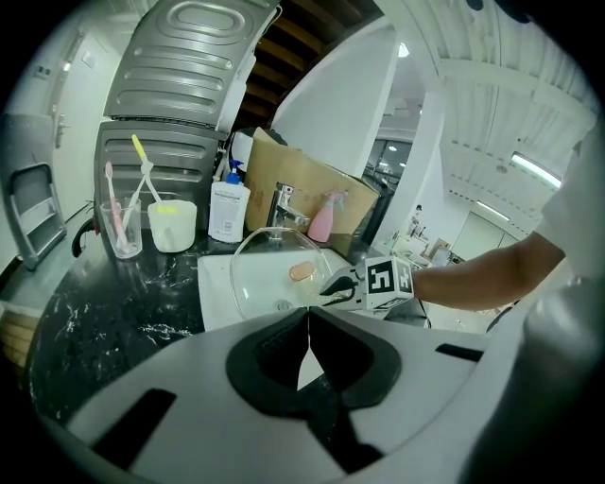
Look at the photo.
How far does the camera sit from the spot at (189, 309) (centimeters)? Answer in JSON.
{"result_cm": 15.7}
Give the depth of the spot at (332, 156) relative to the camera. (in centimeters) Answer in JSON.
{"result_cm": 102.9}
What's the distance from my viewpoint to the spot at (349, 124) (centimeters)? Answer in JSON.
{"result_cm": 88.7}
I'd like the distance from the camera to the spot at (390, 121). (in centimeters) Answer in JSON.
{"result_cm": 386.3}
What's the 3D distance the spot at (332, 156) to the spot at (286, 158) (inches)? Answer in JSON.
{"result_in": 29.6}
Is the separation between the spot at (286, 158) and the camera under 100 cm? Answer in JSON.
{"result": true}
